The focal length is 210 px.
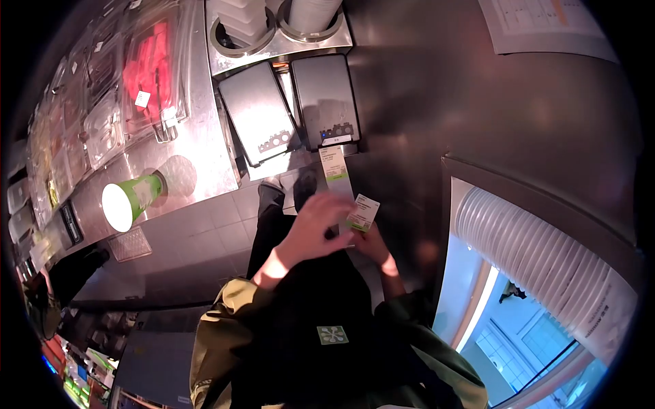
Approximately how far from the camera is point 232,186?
39.7cm

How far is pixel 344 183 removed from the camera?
423mm

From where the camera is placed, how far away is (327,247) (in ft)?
1.065

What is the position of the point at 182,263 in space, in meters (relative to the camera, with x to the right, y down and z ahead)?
(-1.064, 0.414, 1.200)

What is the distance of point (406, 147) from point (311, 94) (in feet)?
0.859

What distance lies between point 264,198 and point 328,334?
2.667 ft

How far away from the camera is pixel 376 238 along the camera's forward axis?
391mm

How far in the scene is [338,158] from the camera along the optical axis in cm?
42.5

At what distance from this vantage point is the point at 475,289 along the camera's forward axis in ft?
1.035

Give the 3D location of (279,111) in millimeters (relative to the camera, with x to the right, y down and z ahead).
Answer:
(-92, -171, 347)

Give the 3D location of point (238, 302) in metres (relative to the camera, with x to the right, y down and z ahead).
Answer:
(-0.151, 0.160, 0.297)

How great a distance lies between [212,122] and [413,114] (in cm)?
43.9

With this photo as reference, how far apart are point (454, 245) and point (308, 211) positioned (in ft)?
0.743

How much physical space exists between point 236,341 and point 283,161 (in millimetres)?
461

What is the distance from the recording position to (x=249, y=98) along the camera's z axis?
1.066 feet

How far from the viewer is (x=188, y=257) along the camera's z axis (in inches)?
47.70

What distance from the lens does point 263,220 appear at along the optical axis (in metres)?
0.778
